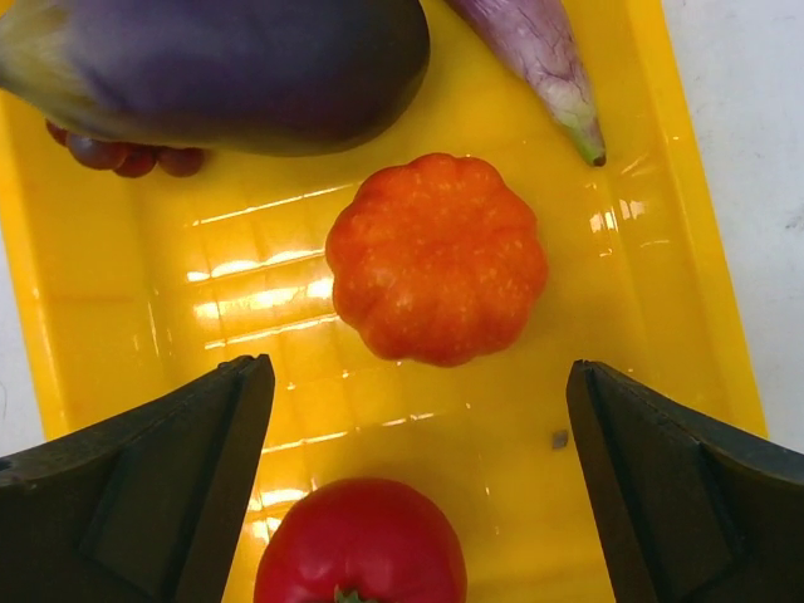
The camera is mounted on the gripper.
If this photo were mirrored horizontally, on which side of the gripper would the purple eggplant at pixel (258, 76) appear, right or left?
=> right
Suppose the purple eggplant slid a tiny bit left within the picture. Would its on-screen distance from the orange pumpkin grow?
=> yes
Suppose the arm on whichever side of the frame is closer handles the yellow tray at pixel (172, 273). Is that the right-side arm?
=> no
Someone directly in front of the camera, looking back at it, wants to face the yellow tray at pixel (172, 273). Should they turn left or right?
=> right
